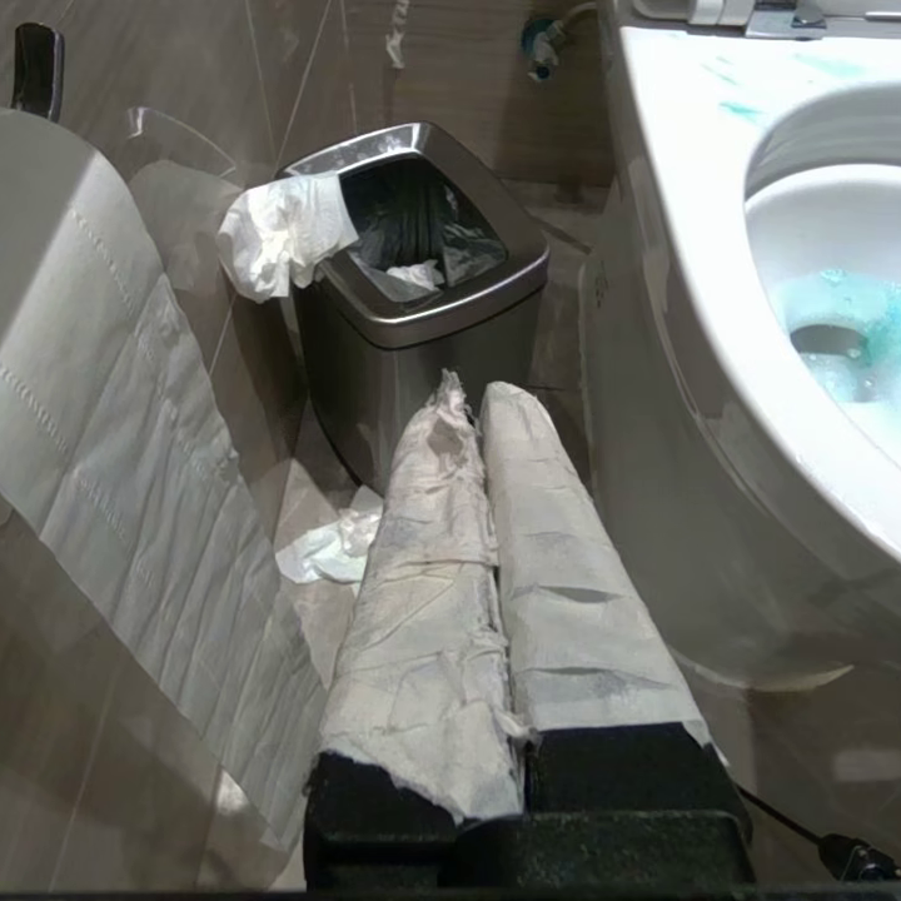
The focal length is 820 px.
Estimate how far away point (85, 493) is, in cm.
23.5
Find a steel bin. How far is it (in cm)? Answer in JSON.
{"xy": [408, 339], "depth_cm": 63.5}
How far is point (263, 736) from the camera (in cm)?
48.9
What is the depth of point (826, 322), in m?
0.683
